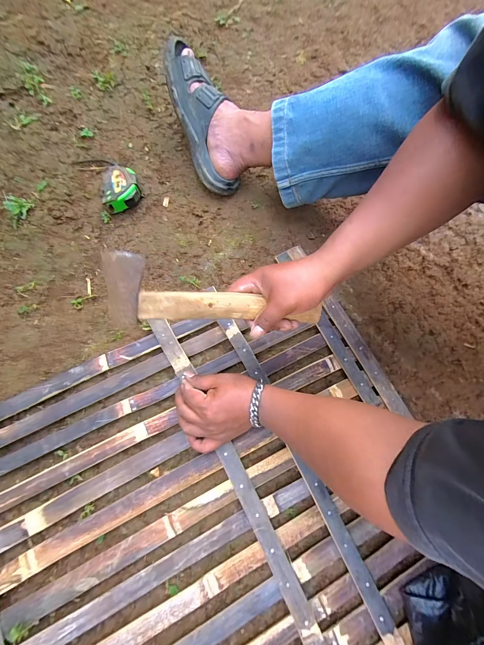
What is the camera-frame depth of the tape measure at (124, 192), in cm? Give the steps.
Edges: (116, 164), (116, 214)
Actual span parallel to the image plane ≈ 9.4 cm
Apparent span = 214 − 164 = 50 px
Focal length ≈ 280 px
Depth = focal length × actual span ÷ apparent span = 280 × 9.4 ÷ 50 = 52.6 cm
